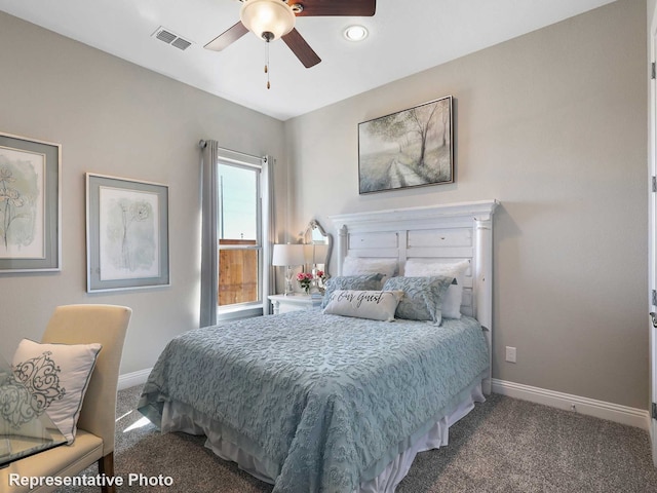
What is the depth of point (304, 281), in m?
4.129
